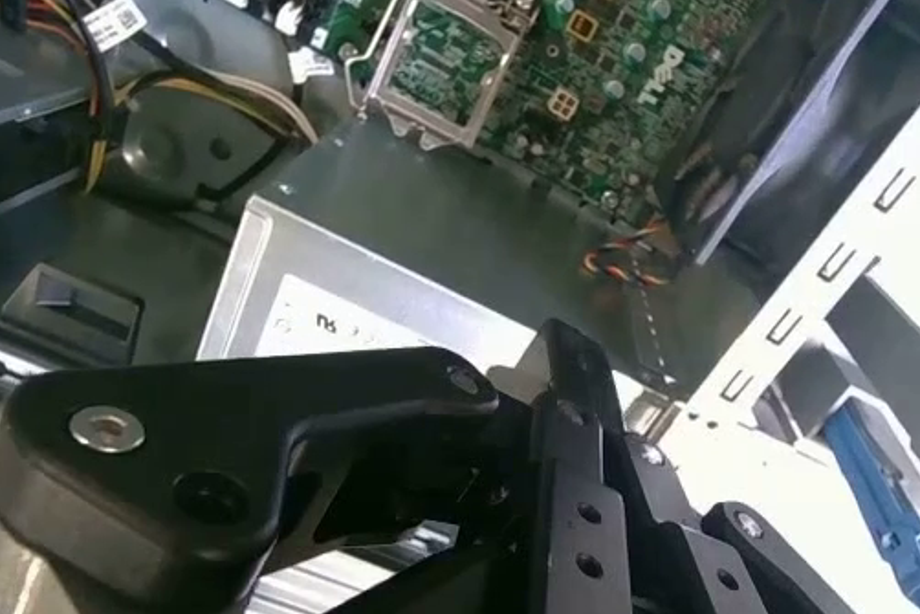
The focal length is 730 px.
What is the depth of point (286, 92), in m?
0.328
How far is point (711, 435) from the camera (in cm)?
22.2
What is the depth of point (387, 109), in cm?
29.9
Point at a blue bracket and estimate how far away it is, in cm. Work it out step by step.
Position in the image: (895, 523)
Endpoints: (865, 520), (906, 500)
Size in the image = sqrt((906 - 865)**2 + (520 - 500)**2) = 46 px
Physical size ~ 1.9 cm
Depth = focal length * physical size / size in the image = 730 * 1.9 / 46 = 30.2 cm
